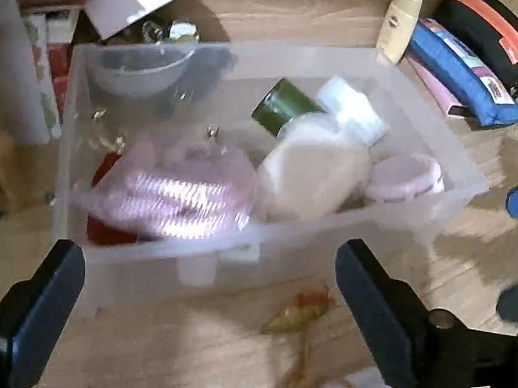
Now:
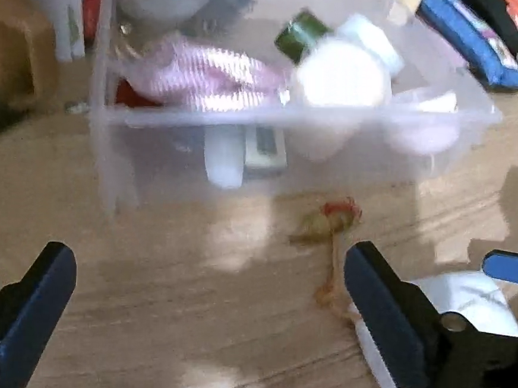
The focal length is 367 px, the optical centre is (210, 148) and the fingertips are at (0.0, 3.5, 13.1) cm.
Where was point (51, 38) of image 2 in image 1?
[18, 150]
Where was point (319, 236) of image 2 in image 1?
[292, 326]
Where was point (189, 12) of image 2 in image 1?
[164, 85]
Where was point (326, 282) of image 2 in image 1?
[298, 369]
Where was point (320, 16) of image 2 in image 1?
[298, 83]
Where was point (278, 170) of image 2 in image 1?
[252, 265]
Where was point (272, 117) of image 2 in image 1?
[233, 242]
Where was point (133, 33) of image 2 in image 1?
[107, 116]
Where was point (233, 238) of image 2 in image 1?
[208, 332]
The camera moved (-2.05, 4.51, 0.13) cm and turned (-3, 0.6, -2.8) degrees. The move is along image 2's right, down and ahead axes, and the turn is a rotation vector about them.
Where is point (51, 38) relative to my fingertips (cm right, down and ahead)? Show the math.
Same point in image 1: (18, 150)
Lens distortion: too large to triangulate
Depth ~ 16.4 cm
Right of the camera ~ -7.9 cm
Down from the camera ~ -5.5 cm
From the fingertips = (right, down, depth) - fingertips = (-7.9, -5.5, 16.4) - (0.0, 3.5, 13.1) = (-7.9, -9.0, 3.3) cm
Between the fingers? no
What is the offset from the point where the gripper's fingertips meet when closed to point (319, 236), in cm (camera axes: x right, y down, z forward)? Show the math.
Same point in image 1: (292, 326)
Lens distortion: too large to triangulate
Depth ~ 19.5 cm
Right of the camera ~ 6.1 cm
Down from the camera ~ 4.9 cm
From the fingertips = (right, down, depth) - fingertips = (6.1, 4.9, 19.5) - (0.0, 3.5, 13.1) = (6.1, 1.4, 6.4) cm
Between the fingers? no
